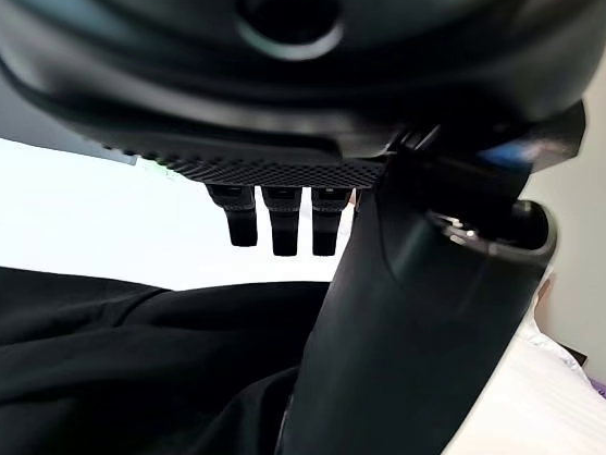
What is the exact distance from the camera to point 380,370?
0.059 metres

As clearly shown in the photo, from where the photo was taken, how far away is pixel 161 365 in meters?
0.120

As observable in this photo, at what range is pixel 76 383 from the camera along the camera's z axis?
11.3cm

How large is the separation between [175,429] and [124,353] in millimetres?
33

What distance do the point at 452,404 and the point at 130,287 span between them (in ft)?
0.506

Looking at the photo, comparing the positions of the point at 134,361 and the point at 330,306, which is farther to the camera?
the point at 134,361

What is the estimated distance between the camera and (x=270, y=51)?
0.153 ft

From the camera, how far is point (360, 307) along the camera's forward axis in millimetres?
59

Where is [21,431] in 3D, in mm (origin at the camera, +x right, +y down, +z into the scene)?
(-87, 63, 101)

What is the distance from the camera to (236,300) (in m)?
0.140

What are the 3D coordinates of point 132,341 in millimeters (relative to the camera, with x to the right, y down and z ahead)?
(-65, 44, 127)

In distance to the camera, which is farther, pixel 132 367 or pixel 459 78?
pixel 132 367

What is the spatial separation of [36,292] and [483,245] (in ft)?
0.612

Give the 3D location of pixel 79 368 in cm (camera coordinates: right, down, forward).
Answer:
(-7.9, 5.0, 11.7)

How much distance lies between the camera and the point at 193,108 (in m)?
0.054

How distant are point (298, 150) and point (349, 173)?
24 millimetres

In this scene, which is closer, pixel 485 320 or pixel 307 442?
pixel 485 320

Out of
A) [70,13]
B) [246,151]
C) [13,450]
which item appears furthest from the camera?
[13,450]

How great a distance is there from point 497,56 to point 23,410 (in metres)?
0.155

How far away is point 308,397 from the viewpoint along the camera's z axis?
0.072 metres

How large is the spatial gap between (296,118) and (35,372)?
0.129m

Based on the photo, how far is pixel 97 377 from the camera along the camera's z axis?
11.5cm

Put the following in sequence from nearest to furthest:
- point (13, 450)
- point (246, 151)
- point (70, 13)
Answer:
point (70, 13) < point (246, 151) < point (13, 450)
